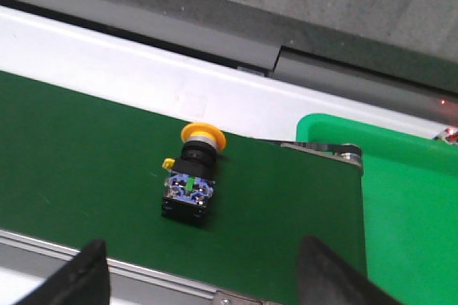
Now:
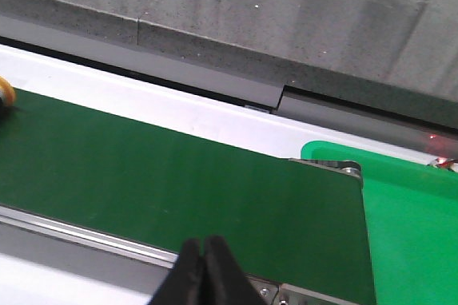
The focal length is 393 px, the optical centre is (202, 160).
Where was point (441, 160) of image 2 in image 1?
[451, 130]
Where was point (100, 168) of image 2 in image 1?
[61, 162]
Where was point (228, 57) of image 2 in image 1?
[217, 13]
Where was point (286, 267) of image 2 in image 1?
[271, 282]
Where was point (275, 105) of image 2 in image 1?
[271, 67]
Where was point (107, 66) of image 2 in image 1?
[80, 20]
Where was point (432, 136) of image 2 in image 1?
[443, 101]
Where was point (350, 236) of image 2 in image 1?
[345, 240]
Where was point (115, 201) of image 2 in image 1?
[77, 204]
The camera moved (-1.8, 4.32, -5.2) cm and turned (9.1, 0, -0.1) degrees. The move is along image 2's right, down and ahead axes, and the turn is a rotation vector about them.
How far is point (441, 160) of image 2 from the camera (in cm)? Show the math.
Match in image 1: (451, 130)
Lens distortion: small
Corrected for the turn = (451, 130) rotated by (-9.1, 0, 0.1) degrees = (451, 193)
Shift in y = 193 - 160 = 33 px
Pixels from centre = 193 - 160 = 33 px
Depth = (focal length * move down - pixels from centre * move ahead) / shift = (393 * 4.32 - 33 * (-5.2)) / 33 = (1697.76 - (-171.6)) / 33 = 1869.36 / 33 = 56.6 cm
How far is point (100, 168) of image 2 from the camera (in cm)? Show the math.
Match in image 1: (61, 162)
Lens distortion: small
Corrected for the turn = (61, 162) rotated by (-9.1, 0, 0.1) degrees = (59, 225)
Shift in y = 225 - 168 = 57 px
Pixels from centre = 225 - 160 = 65 px
Depth = (focal length * move down - pixels from centre * move ahead) / shift = (393 * 4.32 - 65 * (-5.2)) / 57 = (1697.76 - (-338)) / 57 = 2035.76 / 57 = 35.7 cm
